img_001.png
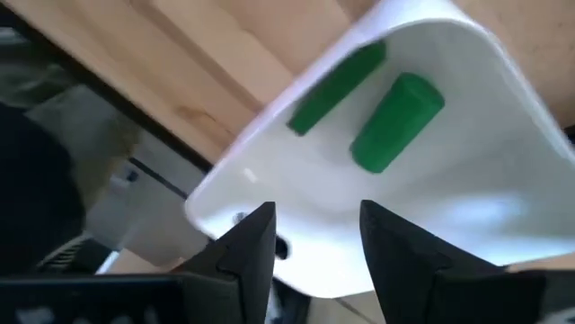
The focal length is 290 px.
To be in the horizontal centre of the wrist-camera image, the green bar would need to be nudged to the left.
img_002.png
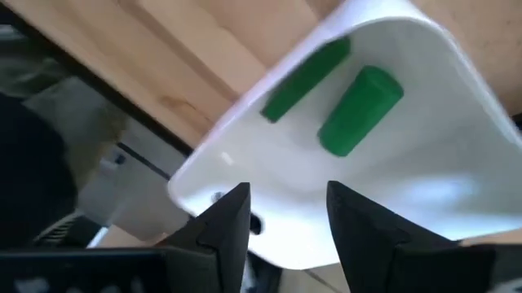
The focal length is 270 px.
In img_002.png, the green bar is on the right.
